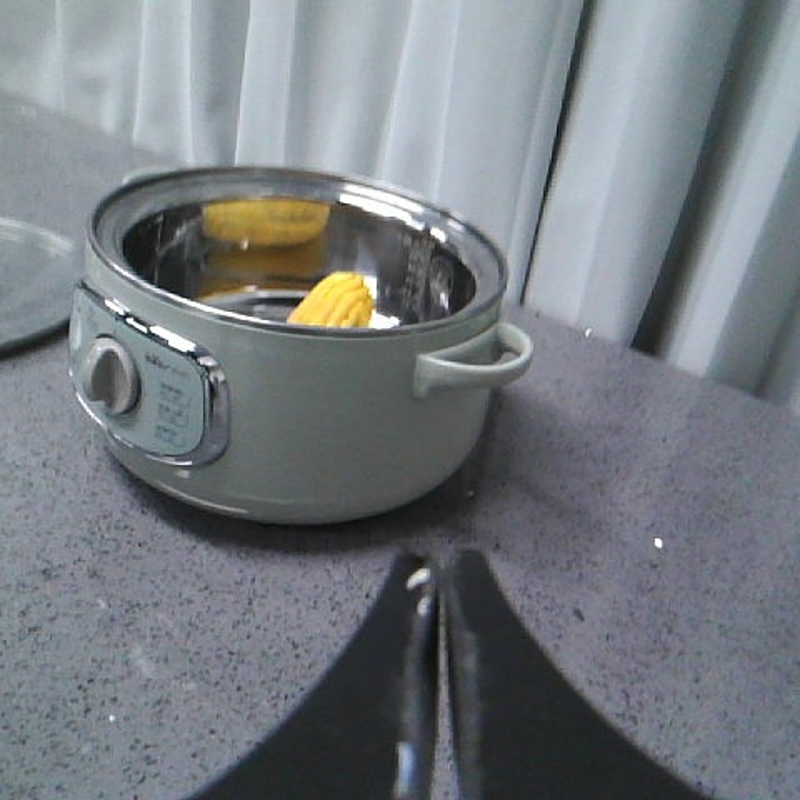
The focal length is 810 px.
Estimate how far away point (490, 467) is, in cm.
54.9
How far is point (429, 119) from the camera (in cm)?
75.4
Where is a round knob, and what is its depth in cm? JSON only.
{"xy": [109, 370], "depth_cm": 40.6}
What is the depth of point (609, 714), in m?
0.39
